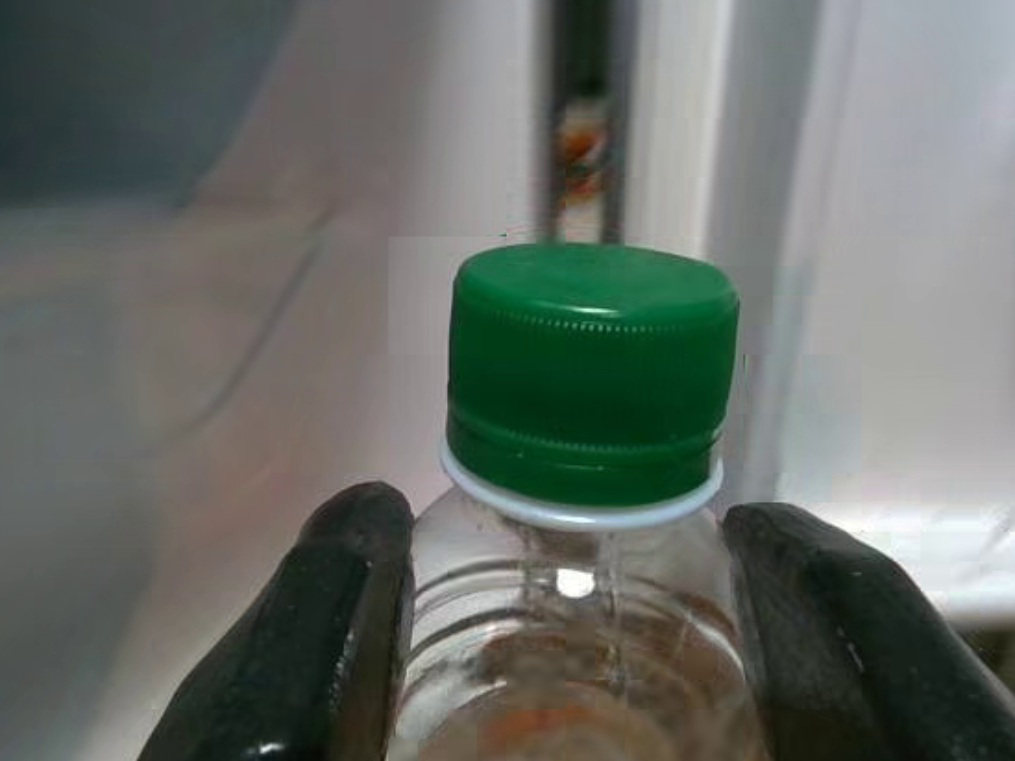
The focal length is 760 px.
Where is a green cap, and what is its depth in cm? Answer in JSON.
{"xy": [594, 366], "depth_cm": 6.7}
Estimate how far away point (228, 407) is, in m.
0.351
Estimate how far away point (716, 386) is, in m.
0.074
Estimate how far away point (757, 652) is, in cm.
8.6
